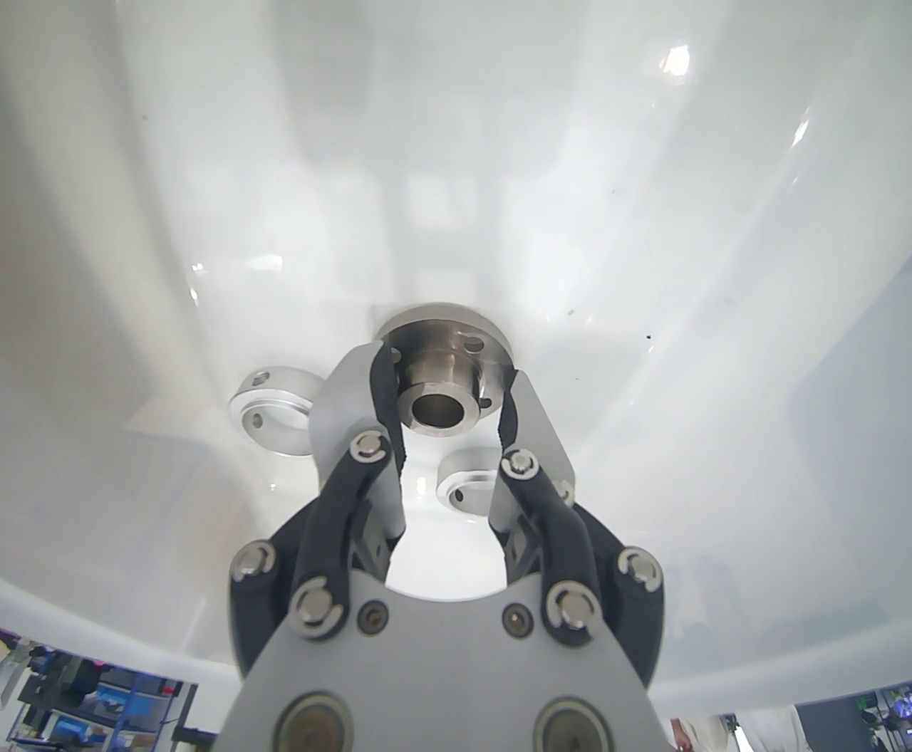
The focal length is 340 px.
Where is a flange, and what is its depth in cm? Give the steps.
Position in the image: (454, 364)
Edge pixels: (432, 304), (468, 429)
Size in pixels = sqrt((468 - 432)^2 + (429 - 304)^2) = 130 px
Actual size ≈ 4.8 cm
Distance from the camera = focal length * actual size / size in pixels = 340 * 4.8 / 130 = 12.6 cm
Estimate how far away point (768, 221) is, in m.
0.09
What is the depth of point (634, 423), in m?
0.15
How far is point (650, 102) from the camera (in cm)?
7.5
